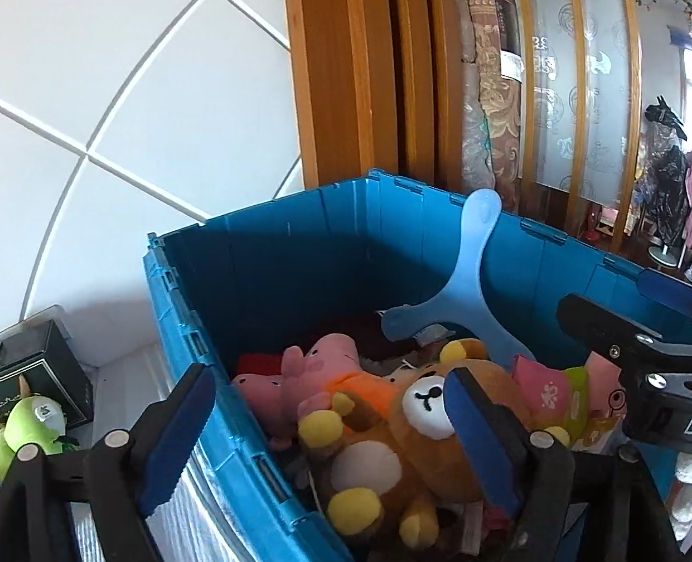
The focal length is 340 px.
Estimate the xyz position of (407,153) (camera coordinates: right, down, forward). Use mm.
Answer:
(149, -305, 773)

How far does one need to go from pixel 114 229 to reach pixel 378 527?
2.059 ft

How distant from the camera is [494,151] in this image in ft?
3.14

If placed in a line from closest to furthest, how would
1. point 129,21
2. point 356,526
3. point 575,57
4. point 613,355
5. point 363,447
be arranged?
1. point 613,355
2. point 356,526
3. point 363,447
4. point 129,21
5. point 575,57

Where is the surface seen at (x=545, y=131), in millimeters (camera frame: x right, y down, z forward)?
(759, -554, 1048)

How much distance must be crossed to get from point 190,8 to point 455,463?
0.76m

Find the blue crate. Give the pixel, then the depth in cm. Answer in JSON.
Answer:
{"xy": [272, 280], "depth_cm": 53.1}

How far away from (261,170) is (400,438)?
2.054 ft

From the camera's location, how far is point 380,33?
564 mm

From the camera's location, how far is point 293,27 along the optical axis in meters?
0.52

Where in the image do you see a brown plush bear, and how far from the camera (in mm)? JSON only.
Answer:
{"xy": [383, 458], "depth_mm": 207}

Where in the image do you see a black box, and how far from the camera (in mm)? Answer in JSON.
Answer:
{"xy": [72, 373], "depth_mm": 457}

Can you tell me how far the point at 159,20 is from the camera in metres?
0.42

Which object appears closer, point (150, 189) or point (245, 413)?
point (245, 413)

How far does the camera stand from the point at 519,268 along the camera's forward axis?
0.39 m

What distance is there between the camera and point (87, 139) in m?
0.43

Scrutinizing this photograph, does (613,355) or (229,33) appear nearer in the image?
(613,355)

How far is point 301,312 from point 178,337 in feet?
1.15

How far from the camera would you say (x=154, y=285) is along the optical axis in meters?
0.31

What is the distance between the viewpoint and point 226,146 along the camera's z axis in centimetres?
61.7

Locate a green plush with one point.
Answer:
(29, 425)

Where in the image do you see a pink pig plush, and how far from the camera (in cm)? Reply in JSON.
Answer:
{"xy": [322, 363], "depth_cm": 36.2}
